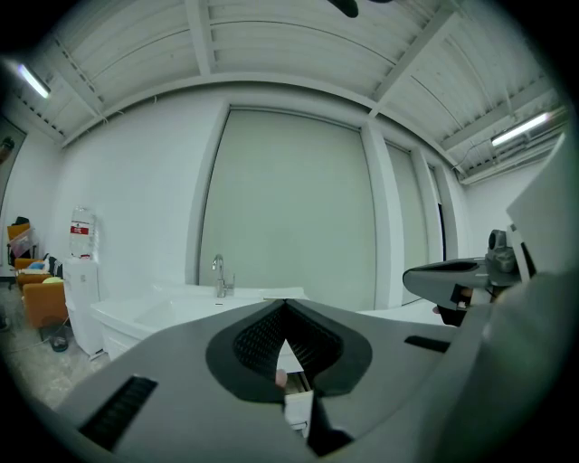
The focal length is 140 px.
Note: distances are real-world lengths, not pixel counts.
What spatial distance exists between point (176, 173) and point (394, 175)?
85.95 inches

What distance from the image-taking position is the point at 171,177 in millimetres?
774

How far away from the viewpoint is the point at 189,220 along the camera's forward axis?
776 millimetres

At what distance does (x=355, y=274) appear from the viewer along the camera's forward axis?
108.2 centimetres

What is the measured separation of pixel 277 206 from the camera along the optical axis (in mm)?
1030

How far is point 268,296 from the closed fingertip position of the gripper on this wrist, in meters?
0.768

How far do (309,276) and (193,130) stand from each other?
1524 millimetres

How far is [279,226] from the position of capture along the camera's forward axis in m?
1.013

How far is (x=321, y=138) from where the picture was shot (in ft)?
3.952

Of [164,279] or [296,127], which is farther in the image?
[296,127]

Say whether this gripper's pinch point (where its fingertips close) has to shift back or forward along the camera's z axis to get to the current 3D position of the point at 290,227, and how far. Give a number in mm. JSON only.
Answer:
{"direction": "forward", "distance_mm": 919}

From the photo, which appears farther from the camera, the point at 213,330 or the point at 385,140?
the point at 385,140

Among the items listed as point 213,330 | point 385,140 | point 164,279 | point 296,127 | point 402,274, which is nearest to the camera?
point 213,330

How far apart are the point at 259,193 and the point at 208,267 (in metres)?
0.668

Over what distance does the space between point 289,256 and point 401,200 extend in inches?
56.39

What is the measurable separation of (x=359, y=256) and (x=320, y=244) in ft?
1.282

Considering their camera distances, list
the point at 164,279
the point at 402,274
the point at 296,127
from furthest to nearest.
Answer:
the point at 296,127
the point at 402,274
the point at 164,279

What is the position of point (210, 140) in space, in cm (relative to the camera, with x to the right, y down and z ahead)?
(-62.5, -73.3, 88.7)

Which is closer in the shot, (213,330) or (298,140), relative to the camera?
(213,330)

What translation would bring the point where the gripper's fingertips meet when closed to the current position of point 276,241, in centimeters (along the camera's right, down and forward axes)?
(-9.8, 1.9, 88.6)

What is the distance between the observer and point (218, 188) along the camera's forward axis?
96.7 cm

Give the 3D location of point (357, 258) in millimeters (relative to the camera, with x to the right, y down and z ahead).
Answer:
(600, 227, 1105)

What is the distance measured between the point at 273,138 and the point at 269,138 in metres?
0.041

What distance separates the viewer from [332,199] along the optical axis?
1.128 meters

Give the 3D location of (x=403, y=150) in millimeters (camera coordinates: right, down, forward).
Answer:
(1693, -1202, 1479)

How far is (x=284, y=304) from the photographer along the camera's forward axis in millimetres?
101

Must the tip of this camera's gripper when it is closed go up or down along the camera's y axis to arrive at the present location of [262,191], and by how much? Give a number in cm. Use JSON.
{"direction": "up", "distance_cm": 37.1}
